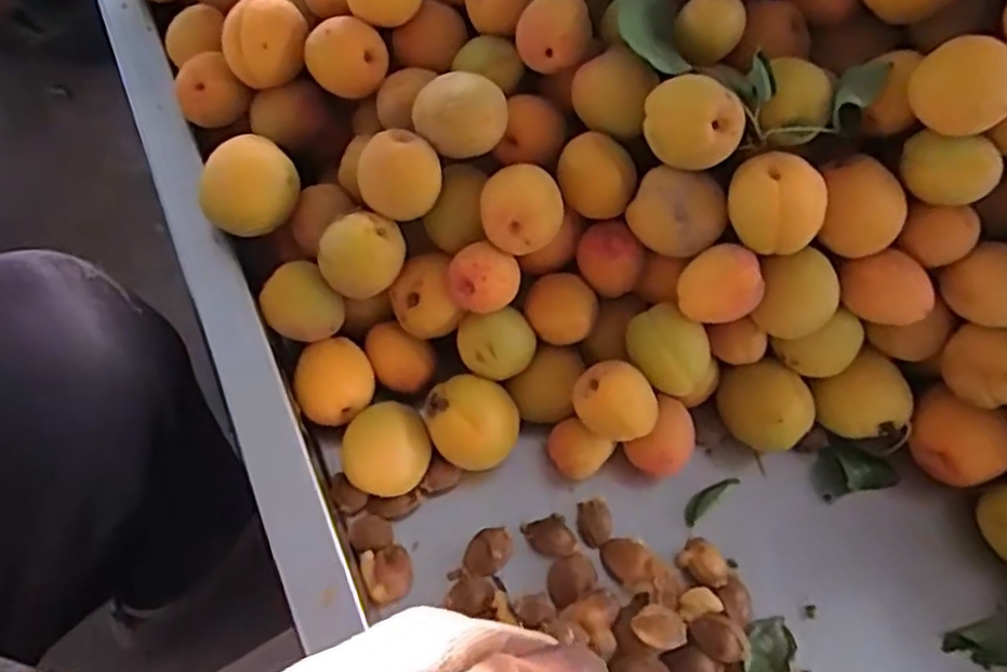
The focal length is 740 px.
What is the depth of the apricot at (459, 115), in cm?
33.3
